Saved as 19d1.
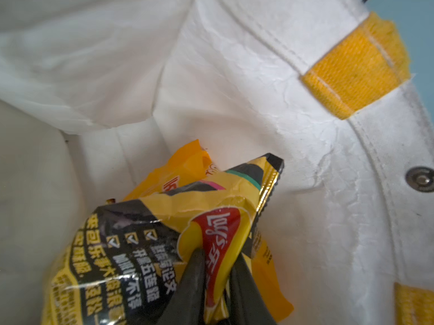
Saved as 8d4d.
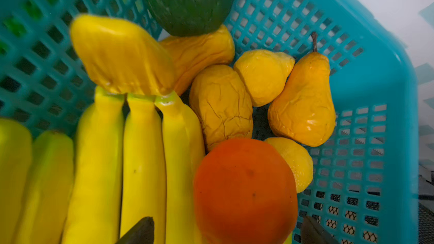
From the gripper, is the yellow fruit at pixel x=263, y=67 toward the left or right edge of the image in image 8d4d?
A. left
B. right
B
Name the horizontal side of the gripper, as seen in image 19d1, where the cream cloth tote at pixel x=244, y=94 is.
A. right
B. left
A
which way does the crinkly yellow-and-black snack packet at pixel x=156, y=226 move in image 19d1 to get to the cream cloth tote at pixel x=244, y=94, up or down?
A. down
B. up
B
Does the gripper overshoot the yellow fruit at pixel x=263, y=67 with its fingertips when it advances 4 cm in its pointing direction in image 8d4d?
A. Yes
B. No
B
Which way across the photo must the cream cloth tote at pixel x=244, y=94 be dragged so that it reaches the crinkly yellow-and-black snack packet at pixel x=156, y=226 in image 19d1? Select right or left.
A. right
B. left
B
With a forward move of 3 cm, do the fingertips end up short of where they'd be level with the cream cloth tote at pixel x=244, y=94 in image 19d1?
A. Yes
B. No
A
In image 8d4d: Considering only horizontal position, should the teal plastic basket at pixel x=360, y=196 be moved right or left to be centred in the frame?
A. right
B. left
B
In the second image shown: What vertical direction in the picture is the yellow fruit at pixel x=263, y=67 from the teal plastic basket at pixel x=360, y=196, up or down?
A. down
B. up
B
